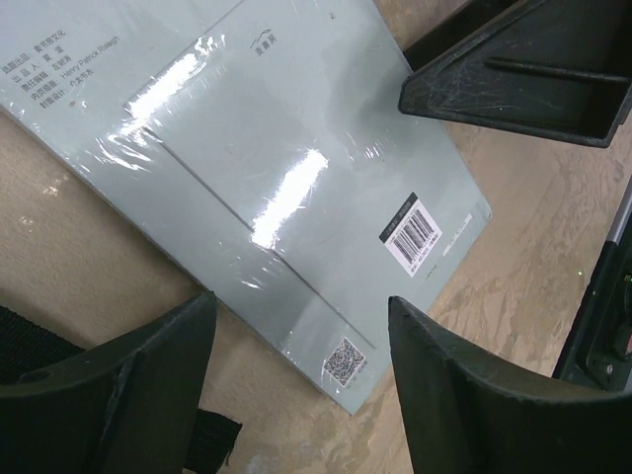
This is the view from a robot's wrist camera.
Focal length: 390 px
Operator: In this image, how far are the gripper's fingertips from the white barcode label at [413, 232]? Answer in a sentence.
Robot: The distance separating the white barcode label at [413, 232] from the fingertips is 3.3 in.
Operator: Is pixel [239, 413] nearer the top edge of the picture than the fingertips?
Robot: No.
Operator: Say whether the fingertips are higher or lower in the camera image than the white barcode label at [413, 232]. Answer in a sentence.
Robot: In the camera image, the fingertips appear lower than the white barcode label at [413, 232].
